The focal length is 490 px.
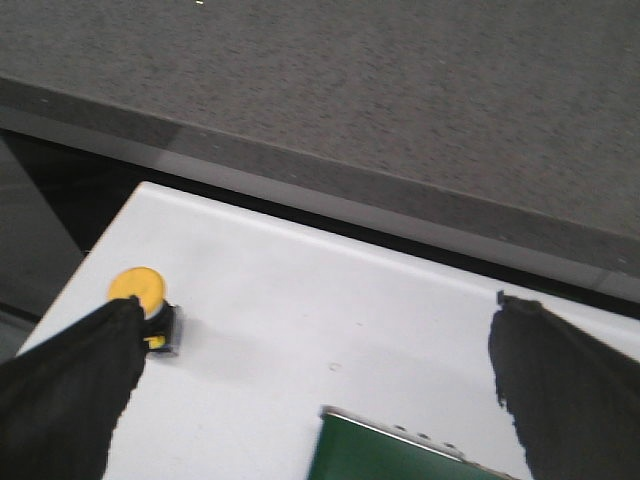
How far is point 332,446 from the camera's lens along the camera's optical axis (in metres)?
0.271

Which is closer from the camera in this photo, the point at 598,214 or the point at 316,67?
the point at 598,214

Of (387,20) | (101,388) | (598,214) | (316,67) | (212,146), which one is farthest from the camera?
(387,20)

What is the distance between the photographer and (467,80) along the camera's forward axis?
1.416ft

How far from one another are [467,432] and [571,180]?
19.4 cm

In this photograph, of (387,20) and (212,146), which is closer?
(212,146)

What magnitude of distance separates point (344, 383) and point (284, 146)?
183 millimetres

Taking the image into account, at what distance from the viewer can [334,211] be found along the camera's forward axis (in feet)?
1.428

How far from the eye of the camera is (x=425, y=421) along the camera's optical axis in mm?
342

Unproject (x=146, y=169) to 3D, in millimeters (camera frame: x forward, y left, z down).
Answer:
(489, 173, -48)

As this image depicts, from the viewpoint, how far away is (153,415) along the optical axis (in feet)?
1.146

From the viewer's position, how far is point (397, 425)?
341mm

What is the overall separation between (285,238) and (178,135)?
0.127 meters

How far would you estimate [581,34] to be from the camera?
477 mm

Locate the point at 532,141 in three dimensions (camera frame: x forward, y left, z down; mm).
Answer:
(385, -165, -59)

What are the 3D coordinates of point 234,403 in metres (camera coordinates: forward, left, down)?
(0.353, 0.062, 0.133)

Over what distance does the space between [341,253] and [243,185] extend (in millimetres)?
110

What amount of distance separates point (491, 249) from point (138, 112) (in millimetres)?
310

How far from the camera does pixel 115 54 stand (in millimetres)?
449

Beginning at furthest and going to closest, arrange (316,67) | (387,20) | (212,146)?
(387,20), (316,67), (212,146)

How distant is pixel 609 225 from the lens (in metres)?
0.335

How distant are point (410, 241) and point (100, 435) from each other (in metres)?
0.372
